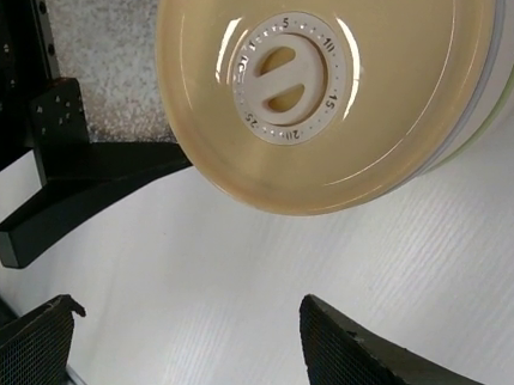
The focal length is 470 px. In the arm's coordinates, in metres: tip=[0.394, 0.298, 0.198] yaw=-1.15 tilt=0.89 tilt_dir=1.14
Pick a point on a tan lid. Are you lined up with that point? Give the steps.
Tan lid: pixel (399, 17)
Going straight down, the gripper lands at: (372, 214)
Error right in the image ≈ 0.047 m
Error up in the image ≈ 0.084 m
Image right, in the arm's axes = (cos(yaw), sin(yaw)) = (cos(-1.15), sin(-1.15)) = (0.408, -0.913)
Image up, in the arm's axes = (-sin(yaw), cos(yaw)) = (0.913, 0.408)
Move = error right * image right + error up * image up = 0.047 * (0.408, -0.913) + 0.084 * (0.913, 0.408) = (0.096, -0.009) m
New position = tip + move = (0.394, 0.298) + (0.096, -0.009) = (0.490, 0.289) m
Length of the move = sqrt(0.096^2 + (-0.009)^2) = 0.096 m
Lined up (within 0.02 m)? 0.096 >= 0.02, so no
